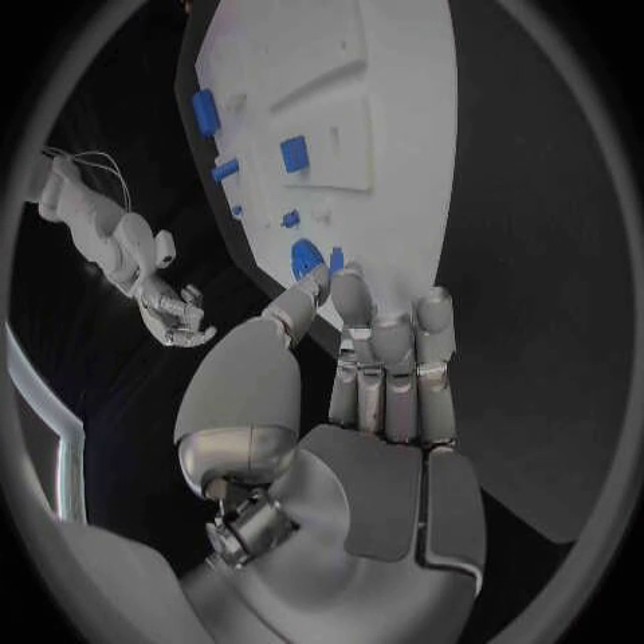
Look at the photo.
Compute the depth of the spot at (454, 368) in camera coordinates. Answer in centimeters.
15.6 centimeters
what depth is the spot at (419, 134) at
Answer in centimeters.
7.7 centimeters
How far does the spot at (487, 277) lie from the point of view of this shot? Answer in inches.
3.6 inches
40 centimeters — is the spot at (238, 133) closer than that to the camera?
yes
